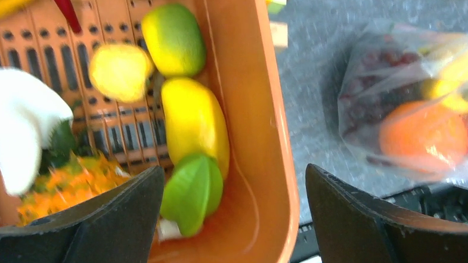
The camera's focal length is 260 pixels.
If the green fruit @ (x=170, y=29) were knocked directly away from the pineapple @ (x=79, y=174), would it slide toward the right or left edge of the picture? right
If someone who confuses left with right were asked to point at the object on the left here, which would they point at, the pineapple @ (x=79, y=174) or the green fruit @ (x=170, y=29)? the green fruit
